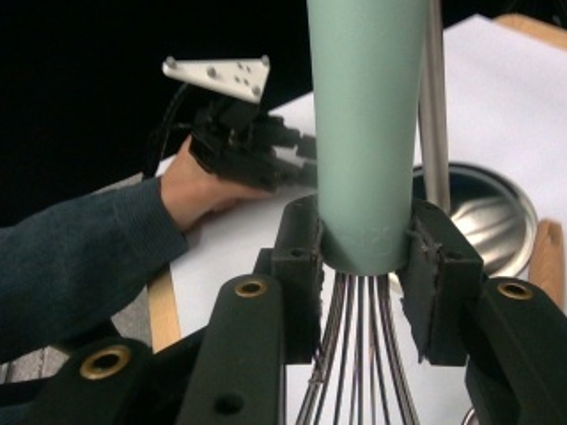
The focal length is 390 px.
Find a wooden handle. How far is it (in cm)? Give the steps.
Location: (548, 254)
Endpoints: (530, 264), (564, 264)
Apparent span = 564 − 530 = 34 px
Actual span ≈ 2.2 cm
Distance = focal length × actual span ÷ apparent span = 390 × 2.2 ÷ 34 = 25.2 cm
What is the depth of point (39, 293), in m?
0.336
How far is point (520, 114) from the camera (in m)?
0.391
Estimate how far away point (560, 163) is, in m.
0.337
